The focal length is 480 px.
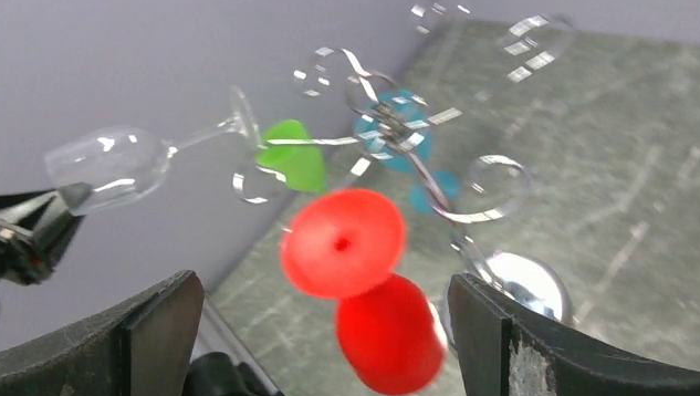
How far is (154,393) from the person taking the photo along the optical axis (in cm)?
10.8

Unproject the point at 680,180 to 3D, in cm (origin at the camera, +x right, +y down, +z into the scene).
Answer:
(37.5, -1.9, 54.8)

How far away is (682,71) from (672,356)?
1.254 feet

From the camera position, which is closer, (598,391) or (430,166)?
(598,391)

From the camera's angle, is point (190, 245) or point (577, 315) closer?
point (577, 315)

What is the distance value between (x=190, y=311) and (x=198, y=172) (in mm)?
658

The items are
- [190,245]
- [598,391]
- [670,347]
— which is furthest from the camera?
[190,245]

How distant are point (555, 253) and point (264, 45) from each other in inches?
20.43

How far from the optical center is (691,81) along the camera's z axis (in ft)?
2.017

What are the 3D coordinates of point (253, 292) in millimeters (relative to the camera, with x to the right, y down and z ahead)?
(-158, 155, 776)

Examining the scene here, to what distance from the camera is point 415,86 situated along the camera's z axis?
0.879 meters

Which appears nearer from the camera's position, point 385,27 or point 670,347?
point 670,347

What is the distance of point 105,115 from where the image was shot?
0.647 meters

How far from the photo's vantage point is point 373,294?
0.324 metres

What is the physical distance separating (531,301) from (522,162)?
0.221 metres

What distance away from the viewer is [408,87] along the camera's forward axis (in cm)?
88.9

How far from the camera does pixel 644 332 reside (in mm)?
475

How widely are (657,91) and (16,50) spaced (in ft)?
2.614

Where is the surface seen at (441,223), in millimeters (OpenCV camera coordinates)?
(128, 37, 674)

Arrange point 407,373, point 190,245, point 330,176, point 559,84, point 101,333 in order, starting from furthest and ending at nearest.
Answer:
1. point 330,176
2. point 190,245
3. point 559,84
4. point 407,373
5. point 101,333

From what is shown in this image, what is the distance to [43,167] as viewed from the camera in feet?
2.032

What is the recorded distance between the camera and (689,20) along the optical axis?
0.635 metres

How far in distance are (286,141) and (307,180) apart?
2.52 inches
